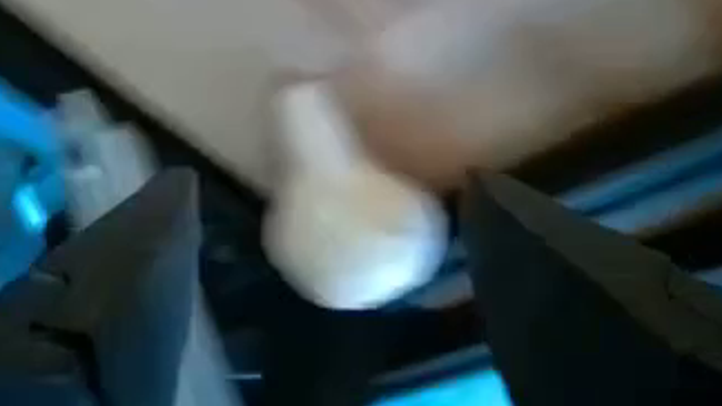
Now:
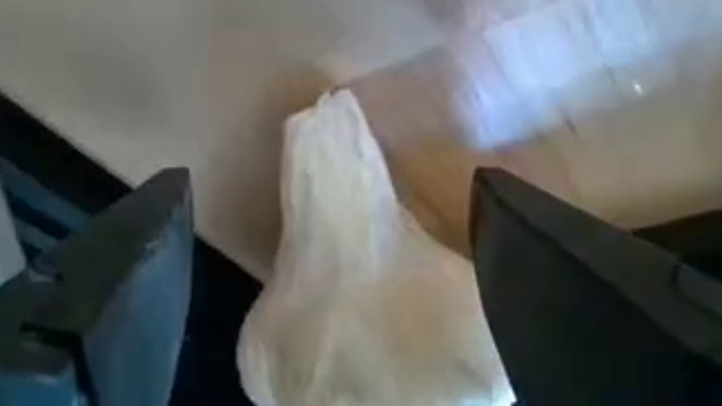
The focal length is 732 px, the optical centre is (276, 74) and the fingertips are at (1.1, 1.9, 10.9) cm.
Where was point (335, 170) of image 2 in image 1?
[312, 129]
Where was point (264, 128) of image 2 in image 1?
[263, 101]
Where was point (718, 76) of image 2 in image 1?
[508, 53]
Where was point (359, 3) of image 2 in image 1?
[299, 29]
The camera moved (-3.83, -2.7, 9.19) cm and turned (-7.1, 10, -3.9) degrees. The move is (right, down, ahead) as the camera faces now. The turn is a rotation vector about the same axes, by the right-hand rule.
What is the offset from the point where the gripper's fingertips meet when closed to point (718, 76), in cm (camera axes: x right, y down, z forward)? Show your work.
Same point in image 1: (508, 53)
Lens distortion: small
Without the rotation = (508, 53) rotated by (7.1, -10, 3.9) degrees = (379, -25)
Shift in x = 379 − 718 = -339 px
Pixels from centre = 379 − 276 = 103 px
Depth = (focal length × move right − pixels from centre × move ahead) / shift = (732 × (-3.83) − 103 × 9.19) / (-339) = (-2803.56 − 946.57) / (-339) = -3750.13 / (-339) = 11.1 cm
Right of the camera = (x − centre x) × depth / focal length = (718 − 276) × 11.1 / 732 = 6.7 cm
Down from the camera = (y − centre y) × depth / focal length = (76 − 74) × 11.1 / 732 = 0.0 cm
From the fingertips = (right, down, depth) − fingertips = (6.7, 0.0, 11.1) − (1.1, 1.9, 10.9) = (5.6, -1.9, 0.2) cm
Is that point where the fingertips would close? no
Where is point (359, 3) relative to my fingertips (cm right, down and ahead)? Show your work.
Same point in image 1: (299, 29)
Lens distortion: small
Without the rotation = (299, 29) rotated by (7.1, -10, 3.9) degrees = (176, -67)
Shift in x = 176 − 359 = -183 px
Pixels from centre = 176 − 276 = -100 px
Depth = (focal length × move right − pixels from centre × move ahead) / shift = (732 × (-3.83) − (-100) × 9.19) / (-183) = (-2803.56 − (-919)) / (-183) = -1884.56 / (-183) = 10.3 cm
Right of the camera = (x − centre x) × depth / focal length = (359 − 276) × 10.3 / 732 = 1.2 cm
Down from the camera = (y − centre y) × depth / focal length = (3 − 74) × 10.3 / 732 = -1.0 cm
From the fingertips = (right, down, depth) − fingertips = (1.2, -1.0, 10.3) − (1.1, 1.9, 10.9) = (0.1, -2.9, -0.6) cm
Is that point where the fingertips would close? no
